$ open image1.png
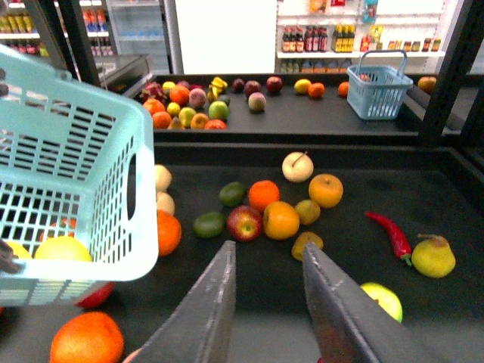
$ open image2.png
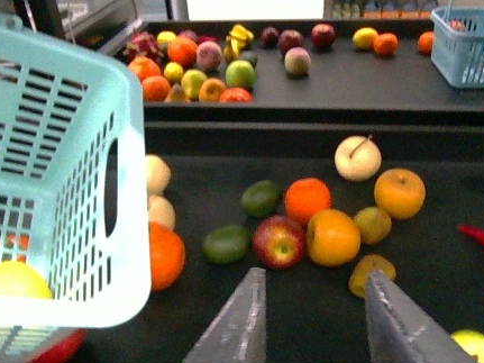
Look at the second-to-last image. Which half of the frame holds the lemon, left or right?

left

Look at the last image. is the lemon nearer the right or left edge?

left

